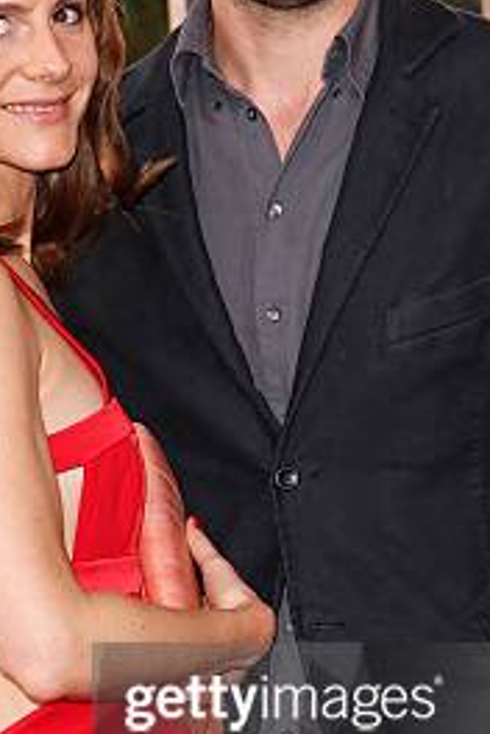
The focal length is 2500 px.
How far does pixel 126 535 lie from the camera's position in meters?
2.28

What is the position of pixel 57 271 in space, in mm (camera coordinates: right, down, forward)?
(-195, -99, 2594)

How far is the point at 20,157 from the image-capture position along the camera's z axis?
7.75ft

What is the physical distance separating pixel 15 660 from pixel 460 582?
1.83 ft

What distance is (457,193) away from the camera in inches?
98.1

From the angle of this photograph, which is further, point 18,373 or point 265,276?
point 265,276

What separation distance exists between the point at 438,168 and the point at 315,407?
0.27m

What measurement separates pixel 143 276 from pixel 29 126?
0.27m

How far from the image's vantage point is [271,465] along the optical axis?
2.48m

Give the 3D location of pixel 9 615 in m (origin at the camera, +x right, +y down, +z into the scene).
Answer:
(-0.19, 0.21, 2.07)

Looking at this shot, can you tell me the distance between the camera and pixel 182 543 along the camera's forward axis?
2.29 metres

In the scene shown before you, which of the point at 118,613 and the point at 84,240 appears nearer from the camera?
the point at 118,613

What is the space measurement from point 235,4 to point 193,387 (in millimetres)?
413

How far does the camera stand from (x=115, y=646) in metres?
2.12

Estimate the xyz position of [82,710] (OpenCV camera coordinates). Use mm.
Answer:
(-143, 302, 2186)

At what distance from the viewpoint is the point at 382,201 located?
2.50 metres

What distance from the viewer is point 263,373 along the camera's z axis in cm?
251

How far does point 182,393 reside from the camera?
8.27ft

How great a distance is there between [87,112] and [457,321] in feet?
1.48

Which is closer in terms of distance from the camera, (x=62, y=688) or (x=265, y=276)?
(x=62, y=688)

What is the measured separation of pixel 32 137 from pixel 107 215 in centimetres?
25
